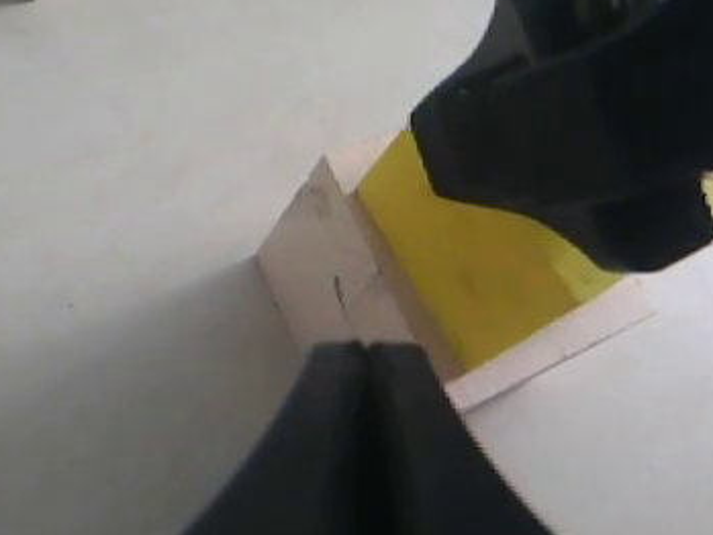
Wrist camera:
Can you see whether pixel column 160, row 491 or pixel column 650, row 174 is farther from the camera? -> Pixel column 160, row 491
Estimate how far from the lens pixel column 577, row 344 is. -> 29.3 centimetres
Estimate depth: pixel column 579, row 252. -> 23.1 centimetres
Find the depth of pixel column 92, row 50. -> 36.3 centimetres
